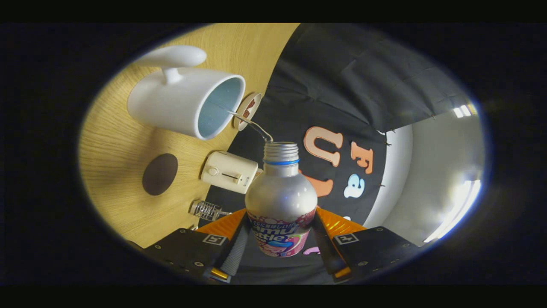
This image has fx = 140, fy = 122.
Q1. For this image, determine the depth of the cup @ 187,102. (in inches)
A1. approximately 2.7 in

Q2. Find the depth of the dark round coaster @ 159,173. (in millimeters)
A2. approximately 173 mm

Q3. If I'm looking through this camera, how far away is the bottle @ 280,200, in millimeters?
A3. approximately 99 mm

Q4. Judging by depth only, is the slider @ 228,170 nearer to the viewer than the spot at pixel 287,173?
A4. no

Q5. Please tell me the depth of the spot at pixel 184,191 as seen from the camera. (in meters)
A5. approximately 0.328 m

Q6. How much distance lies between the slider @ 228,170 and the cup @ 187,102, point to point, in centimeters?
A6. approximately 38.9 cm

